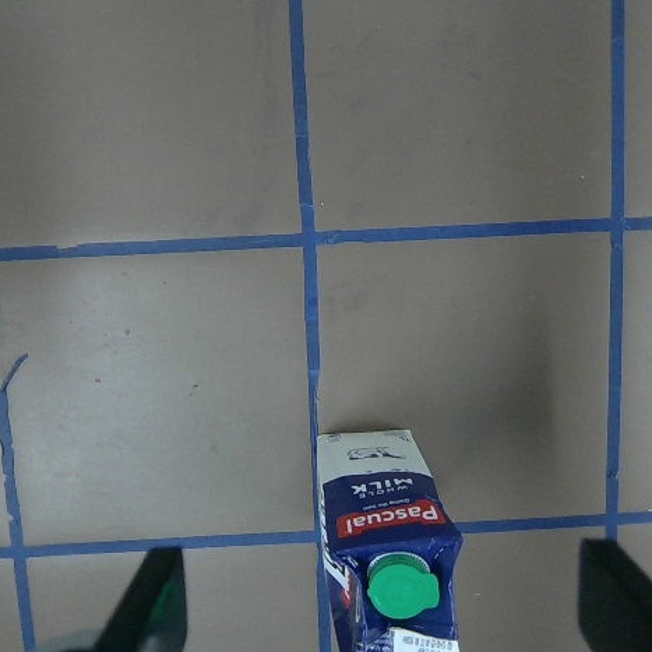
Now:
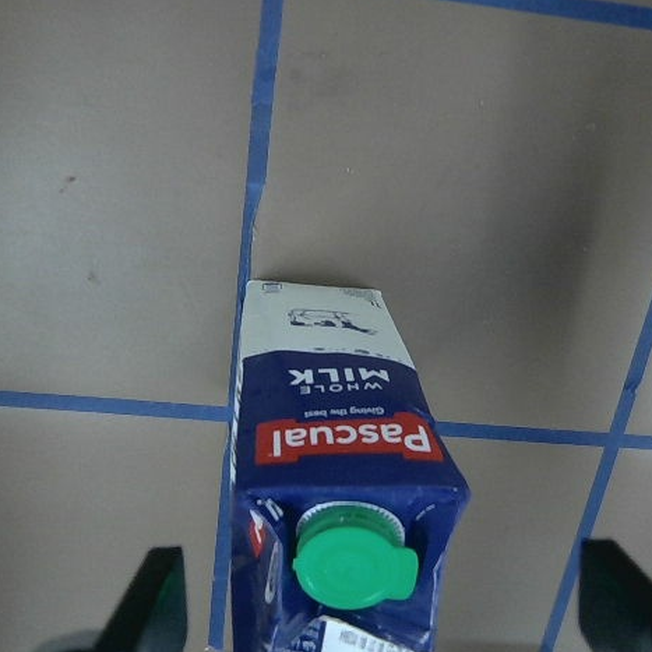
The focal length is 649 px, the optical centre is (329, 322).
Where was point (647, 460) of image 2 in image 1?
[643, 532]
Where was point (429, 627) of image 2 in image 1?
[452, 623]
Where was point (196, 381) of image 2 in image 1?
[290, 514]
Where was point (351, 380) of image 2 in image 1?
[389, 486]
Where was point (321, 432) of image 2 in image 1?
[374, 516]
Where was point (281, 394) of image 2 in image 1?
[348, 500]
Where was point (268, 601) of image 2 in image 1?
[357, 621]
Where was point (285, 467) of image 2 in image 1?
[355, 537]
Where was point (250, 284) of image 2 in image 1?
[319, 437]
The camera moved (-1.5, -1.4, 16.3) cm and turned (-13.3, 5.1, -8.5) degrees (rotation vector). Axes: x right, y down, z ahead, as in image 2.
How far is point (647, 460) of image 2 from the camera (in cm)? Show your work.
Same point in image 1: (643, 532)
Lens distortion: small
Corrected for the turn = (643, 532) rotated by (13.3, -5.1, 8.5) degrees = (540, 406)
Parallax in x = 540 - 647 = -107 px
Pixels from centre = 540 - 329 = 211 px
Depth = (focal length * move right - pixels from centre * move ahead) / parallax = (649 * (-1.5) - 211 * 16.3) / (-107) = (-973.5 - 3439.3) / (-107) = -4412.8 / (-107) = 41.2 cm
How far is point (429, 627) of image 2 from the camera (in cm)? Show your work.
Same point in image 1: (452, 623)
Lens distortion: small
Corrected for the turn = (452, 623) rotated by (13.3, -5.1, 8.5) degrees = (355, 463)
Parallax in y = 463 - 627 = -164 px
Pixels from centre = 463 - 322 = 141 px
Depth = (focal length * move down - pixels from centre * move ahead) / parallax = (649 * (-1.4) - 141 * 16.3) / (-164) = (-908.6 - 2298.3) / (-164) = -3206.9 / (-164) = 19.6 cm
